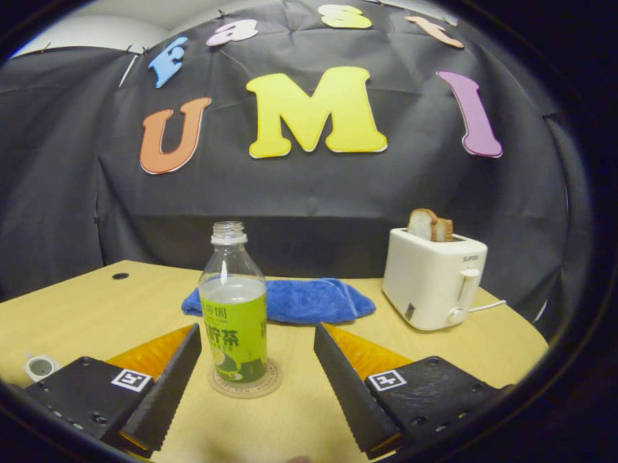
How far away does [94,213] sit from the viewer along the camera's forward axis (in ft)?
2.095

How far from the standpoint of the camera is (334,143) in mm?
509

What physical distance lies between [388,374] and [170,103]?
1008mm

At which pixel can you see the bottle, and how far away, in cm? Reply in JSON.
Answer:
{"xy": [234, 309], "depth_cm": 16.0}

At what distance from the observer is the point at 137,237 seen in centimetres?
66.3

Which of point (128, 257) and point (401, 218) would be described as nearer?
point (401, 218)

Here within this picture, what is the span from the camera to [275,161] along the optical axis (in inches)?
21.43

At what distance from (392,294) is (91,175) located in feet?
4.168

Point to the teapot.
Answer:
(40, 367)

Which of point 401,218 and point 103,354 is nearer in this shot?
point 103,354

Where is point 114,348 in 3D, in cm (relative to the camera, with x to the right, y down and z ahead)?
(-28.9, 21.8, 19.5)

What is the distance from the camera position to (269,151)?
21.44 inches

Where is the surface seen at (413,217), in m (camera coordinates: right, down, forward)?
(0.223, -0.033, 0.429)

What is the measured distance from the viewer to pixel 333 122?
50.4 cm

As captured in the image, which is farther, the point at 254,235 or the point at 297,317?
the point at 254,235

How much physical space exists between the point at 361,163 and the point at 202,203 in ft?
1.516

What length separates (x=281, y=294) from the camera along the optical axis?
1.449 feet

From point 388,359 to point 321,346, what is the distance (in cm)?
5.1

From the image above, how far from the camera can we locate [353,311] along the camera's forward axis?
38.3 cm

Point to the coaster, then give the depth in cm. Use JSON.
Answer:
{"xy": [247, 389], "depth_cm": 19.6}
